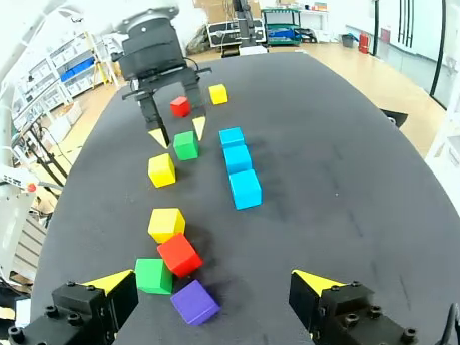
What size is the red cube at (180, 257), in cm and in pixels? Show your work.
Actual size ≈ 3.9 cm
Edge pixels: (168, 239), (191, 272)
Size in pixels = √((191 - 168)² + (272 - 239)²) = 40 px
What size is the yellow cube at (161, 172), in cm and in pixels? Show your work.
Actual size ≈ 4.2 cm
Edge pixels: (156, 156), (166, 185)
Size in pixels = √((166 - 156)² + (185 - 156)²) = 31 px
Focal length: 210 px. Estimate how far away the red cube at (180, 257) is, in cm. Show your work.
Depth = focal length · actual size / size in pixels = 210 · 3.9 / 40 = 20.5 cm
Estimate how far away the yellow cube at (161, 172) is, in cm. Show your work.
Depth = focal length · actual size / size in pixels = 210 · 4.2 / 31 = 28.5 cm
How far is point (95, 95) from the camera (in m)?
3.049
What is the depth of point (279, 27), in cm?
293.0
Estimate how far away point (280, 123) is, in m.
0.334
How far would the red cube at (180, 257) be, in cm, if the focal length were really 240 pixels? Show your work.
Depth = focal length · actual size / size in pixels = 240 · 3.9 / 40 = 23.4 cm
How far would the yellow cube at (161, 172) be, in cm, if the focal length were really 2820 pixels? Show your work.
Depth = focal length · actual size / size in pixels = 2820 · 4.2 / 31 = 382.1 cm
